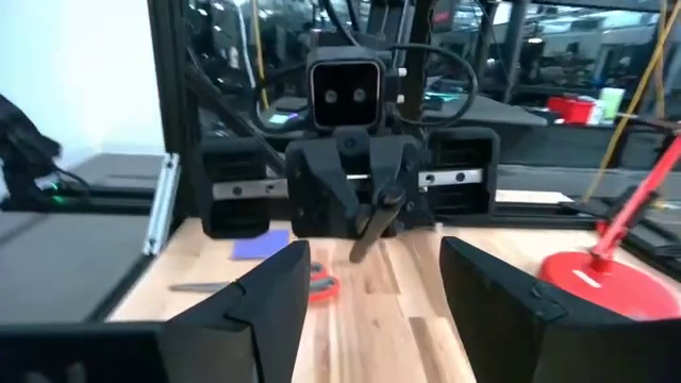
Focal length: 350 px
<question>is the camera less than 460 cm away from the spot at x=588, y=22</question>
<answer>Yes</answer>
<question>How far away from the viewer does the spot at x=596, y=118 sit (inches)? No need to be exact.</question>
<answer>Approx. 85 in</answer>
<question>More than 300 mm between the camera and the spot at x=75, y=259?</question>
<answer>Yes</answer>
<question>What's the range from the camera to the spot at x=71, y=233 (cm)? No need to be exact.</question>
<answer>Approx. 49 cm</answer>
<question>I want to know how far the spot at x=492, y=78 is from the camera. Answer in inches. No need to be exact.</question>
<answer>Approx. 135 in</answer>
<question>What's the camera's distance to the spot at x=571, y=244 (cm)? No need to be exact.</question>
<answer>Approx. 57 cm</answer>
